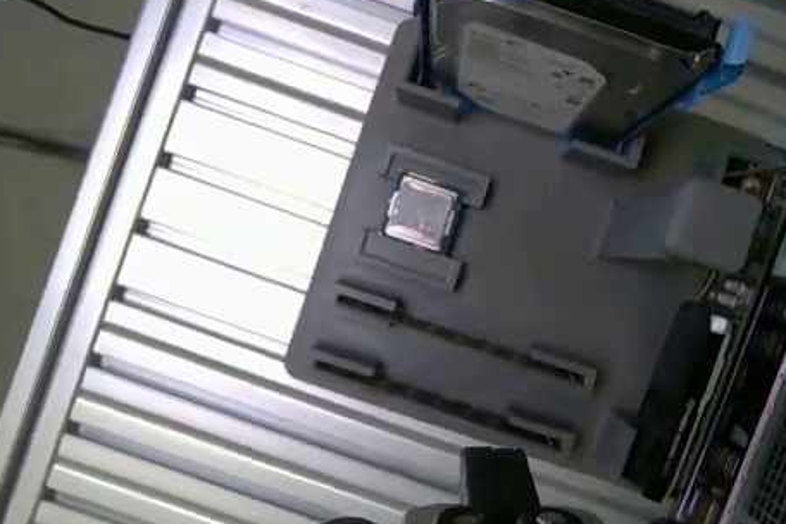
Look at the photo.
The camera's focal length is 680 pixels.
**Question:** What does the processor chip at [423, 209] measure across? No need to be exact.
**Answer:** 35 millimetres

